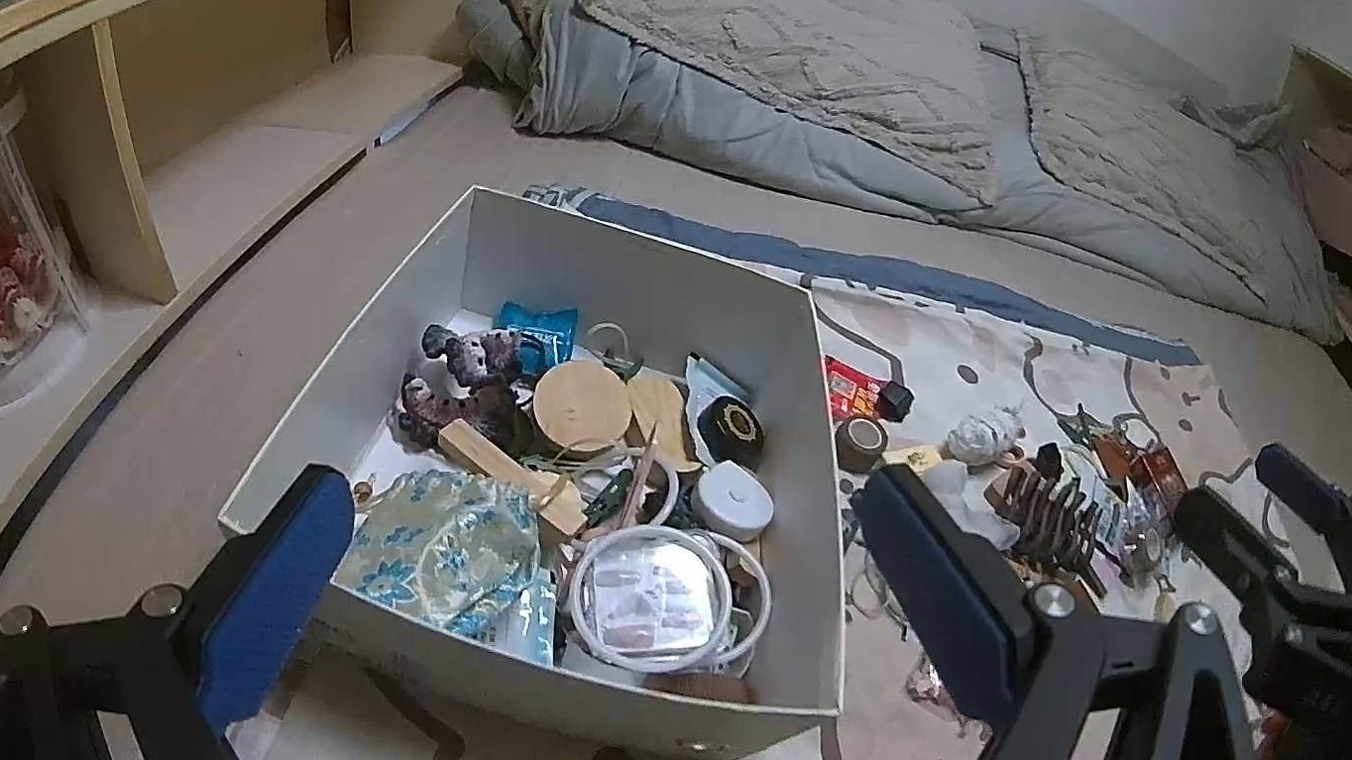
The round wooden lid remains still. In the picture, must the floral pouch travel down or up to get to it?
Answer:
Up
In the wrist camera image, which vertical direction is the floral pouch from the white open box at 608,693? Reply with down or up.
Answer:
Up
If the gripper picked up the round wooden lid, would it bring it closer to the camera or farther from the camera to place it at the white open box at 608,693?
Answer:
Closer
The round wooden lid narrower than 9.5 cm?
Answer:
Yes
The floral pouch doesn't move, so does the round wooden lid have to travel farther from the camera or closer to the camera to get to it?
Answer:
Closer
